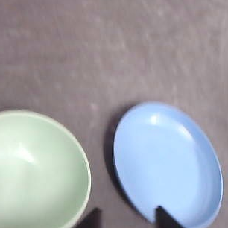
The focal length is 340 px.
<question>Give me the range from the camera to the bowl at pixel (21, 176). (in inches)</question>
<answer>about 15.0 in</answer>
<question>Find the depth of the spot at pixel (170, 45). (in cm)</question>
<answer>about 65.9 cm</answer>
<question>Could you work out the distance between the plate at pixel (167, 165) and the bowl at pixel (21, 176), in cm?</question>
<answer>about 22.3 cm</answer>
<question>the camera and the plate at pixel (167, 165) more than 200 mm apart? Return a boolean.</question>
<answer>true</answer>
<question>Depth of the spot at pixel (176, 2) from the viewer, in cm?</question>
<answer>about 73.9 cm</answer>
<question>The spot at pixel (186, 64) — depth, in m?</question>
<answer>about 0.658 m</answer>
